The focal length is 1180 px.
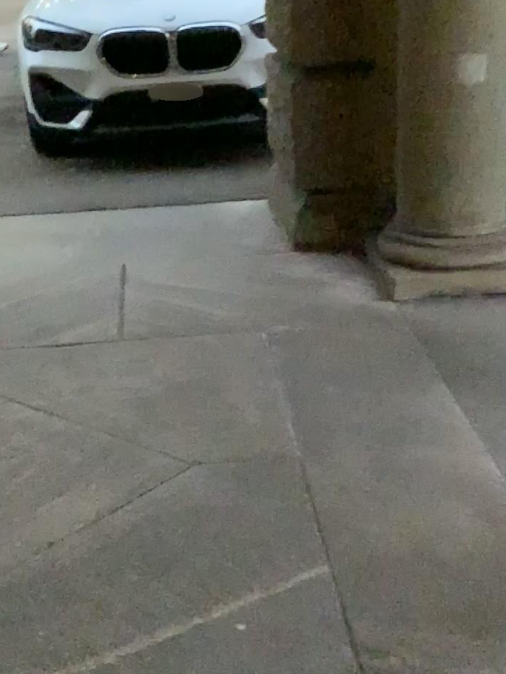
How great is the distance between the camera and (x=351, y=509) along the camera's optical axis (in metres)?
2.91

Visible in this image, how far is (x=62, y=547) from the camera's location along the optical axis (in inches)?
110

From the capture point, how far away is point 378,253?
4.58m

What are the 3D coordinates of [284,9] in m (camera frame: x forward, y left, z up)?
(4.72, -0.12, 1.31)

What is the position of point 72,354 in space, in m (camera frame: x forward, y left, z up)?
(3.93, 0.60, -0.05)

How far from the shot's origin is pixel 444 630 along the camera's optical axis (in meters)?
2.43

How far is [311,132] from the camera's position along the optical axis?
4.88 metres

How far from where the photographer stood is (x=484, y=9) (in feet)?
13.4

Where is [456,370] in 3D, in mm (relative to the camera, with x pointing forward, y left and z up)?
(3700, -635, -104)

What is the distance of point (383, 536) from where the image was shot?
278cm

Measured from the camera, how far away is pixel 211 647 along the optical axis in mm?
2408

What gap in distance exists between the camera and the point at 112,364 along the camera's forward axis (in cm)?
383
